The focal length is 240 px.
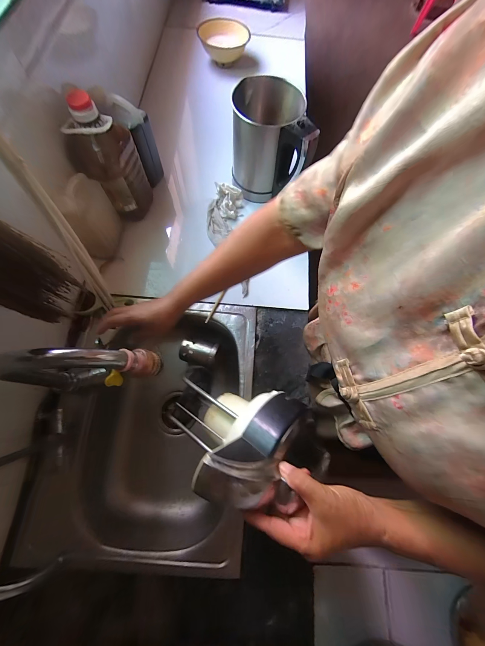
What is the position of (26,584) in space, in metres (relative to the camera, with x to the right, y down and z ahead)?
(-0.195, 0.237, 0.221)

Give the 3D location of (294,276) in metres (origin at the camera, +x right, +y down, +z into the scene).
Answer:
(0.130, -0.116, 0.614)

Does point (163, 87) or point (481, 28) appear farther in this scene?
point (163, 87)

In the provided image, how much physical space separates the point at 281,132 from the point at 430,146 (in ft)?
1.554

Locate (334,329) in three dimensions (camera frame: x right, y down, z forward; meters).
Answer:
(0.098, 0.007, 0.262)

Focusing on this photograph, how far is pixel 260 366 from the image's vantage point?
570 mm

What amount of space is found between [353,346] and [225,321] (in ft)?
1.274

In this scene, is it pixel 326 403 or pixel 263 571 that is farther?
pixel 263 571

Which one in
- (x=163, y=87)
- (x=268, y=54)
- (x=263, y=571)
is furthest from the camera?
(x=163, y=87)

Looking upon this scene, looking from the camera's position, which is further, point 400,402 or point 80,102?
point 80,102

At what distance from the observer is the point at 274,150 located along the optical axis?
56.6cm

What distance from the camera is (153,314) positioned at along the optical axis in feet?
1.296

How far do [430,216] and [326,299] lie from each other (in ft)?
0.376

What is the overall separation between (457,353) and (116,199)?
2.289 feet

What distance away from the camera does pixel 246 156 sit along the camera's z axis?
24.94 inches

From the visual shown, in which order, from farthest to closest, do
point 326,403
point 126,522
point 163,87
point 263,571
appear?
point 163,87 → point 126,522 → point 263,571 → point 326,403

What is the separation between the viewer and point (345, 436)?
0.402 metres

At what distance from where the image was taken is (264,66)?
3.170 feet

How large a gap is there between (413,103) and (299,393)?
50.0cm

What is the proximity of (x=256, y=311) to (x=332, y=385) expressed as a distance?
10.75 inches

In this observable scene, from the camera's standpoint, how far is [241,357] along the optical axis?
57.0 cm

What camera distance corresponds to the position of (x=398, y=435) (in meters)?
0.218

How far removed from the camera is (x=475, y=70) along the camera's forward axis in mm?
143
